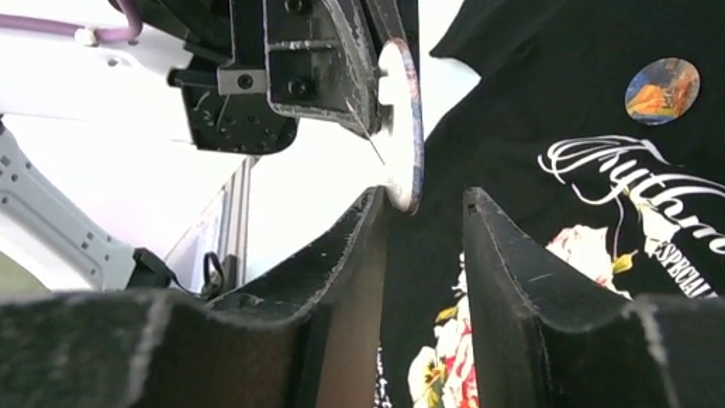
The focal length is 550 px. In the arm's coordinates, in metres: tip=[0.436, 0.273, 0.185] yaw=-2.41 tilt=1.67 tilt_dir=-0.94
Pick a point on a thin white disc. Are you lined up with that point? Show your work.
Thin white disc: pixel (401, 124)
Where the gripper would land if lowered straight down: (697, 379)
Error right in the picture ~ 0.014 m (measured in the arm's xy plane; from this camera angle, the point appears left of the landing spot)
Error up in the picture ~ 0.001 m
Picture right, in the arm's axes = (cos(yaw), sin(yaw)) = (cos(-2.41), sin(-2.41)) = (-0.744, -0.668)
Picture up, in the arm's axes = (-sin(yaw), cos(yaw)) = (0.668, -0.744)
Move = error right * picture right + error up * picture up = 0.014 * (-0.744, -0.668) + 0.001 * (0.668, -0.744) = (-0.010, -0.010) m
New position = tip + move = (0.436, 0.273) + (-0.010, -0.010) = (0.426, 0.263) m
Distance to move = sqrt((-0.010)**2 + (-0.010)**2) = 0.014 m
Lined up (within 0.02 m)? 0.014 < 0.02, so yes
